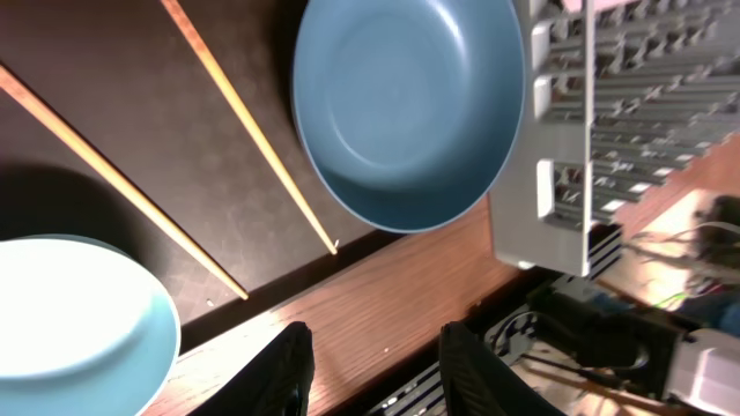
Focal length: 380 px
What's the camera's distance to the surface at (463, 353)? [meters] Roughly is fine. 0.07
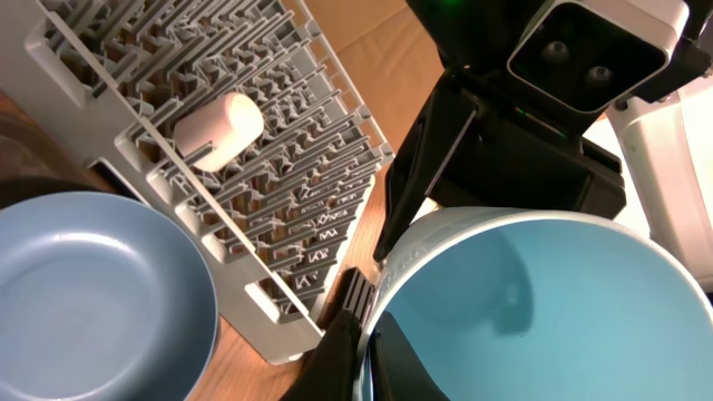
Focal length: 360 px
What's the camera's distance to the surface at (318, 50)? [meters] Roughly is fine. 0.71
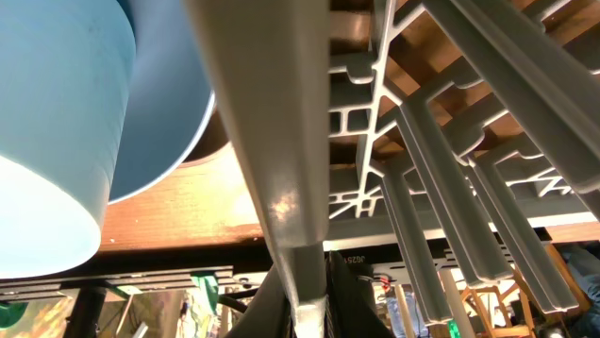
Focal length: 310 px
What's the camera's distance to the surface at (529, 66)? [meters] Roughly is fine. 0.08
